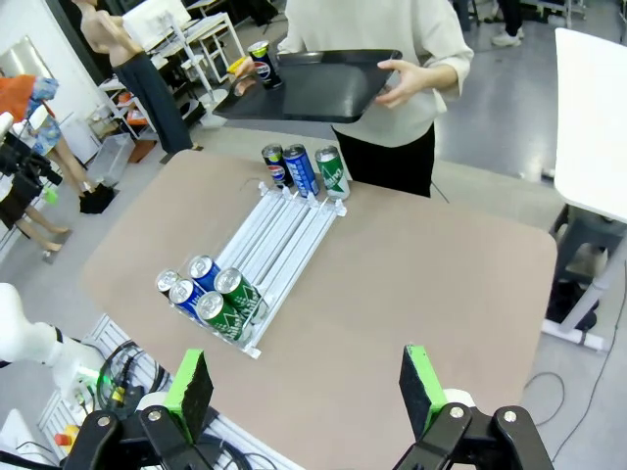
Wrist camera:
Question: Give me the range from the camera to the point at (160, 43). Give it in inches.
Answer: 113.0

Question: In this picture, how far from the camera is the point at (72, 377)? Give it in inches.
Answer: 30.7

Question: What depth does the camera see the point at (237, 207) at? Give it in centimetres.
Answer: 90.3

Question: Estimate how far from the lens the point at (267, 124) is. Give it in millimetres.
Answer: 2786

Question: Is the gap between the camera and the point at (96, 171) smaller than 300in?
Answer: yes

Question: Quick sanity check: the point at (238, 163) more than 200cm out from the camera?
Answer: no

